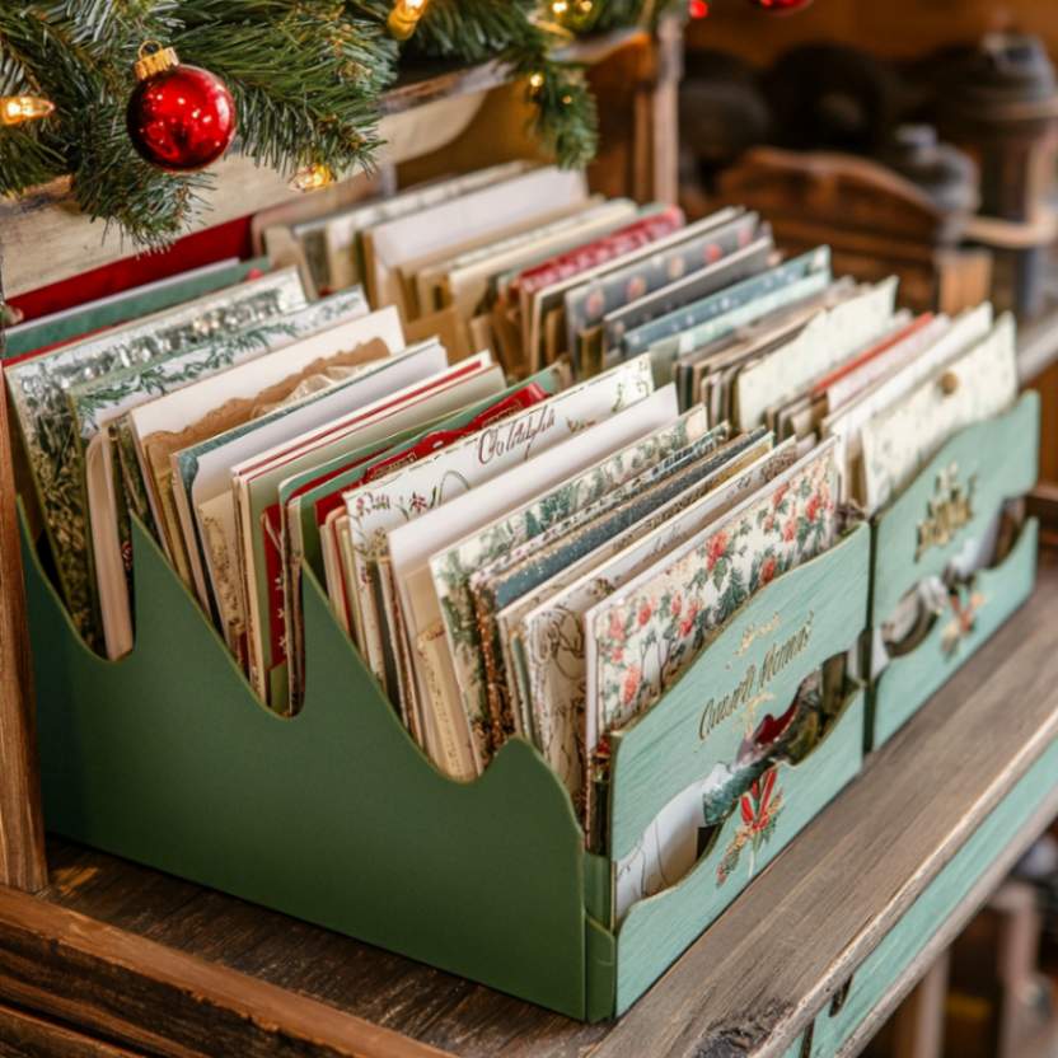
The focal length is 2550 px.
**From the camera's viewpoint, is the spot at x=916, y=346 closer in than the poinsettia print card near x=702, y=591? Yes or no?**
no

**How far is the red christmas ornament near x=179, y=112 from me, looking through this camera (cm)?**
112.0 centimetres

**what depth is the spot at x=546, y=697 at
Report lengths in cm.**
116.1 centimetres

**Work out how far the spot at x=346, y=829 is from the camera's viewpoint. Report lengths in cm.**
123.2 centimetres

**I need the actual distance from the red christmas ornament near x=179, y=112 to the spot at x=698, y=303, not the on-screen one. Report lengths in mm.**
422 millimetres

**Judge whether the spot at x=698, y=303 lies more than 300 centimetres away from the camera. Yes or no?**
no

